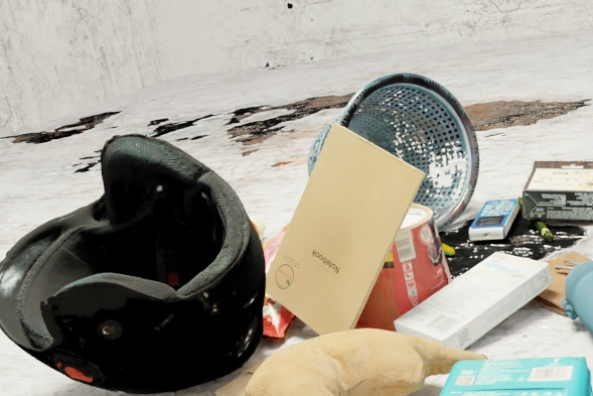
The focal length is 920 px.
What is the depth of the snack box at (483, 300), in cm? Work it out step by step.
Endpoints: (394, 329), (549, 266)
Actual size ≈ 17.5 cm
Size in pixels = √((549 - 394)² + (329 - 266)²) = 167 px
Distance from the camera = focal length × actual size / size in pixels = 920 × 17.5 / 167 = 96.4 cm
